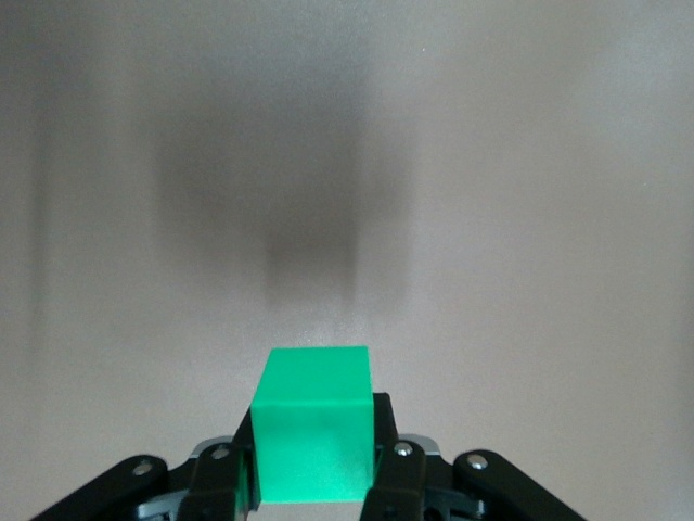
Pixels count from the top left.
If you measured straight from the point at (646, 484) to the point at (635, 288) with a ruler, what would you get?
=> 5.3 inches
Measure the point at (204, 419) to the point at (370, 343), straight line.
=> 4.3 inches
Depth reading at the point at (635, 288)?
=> 10.4 inches
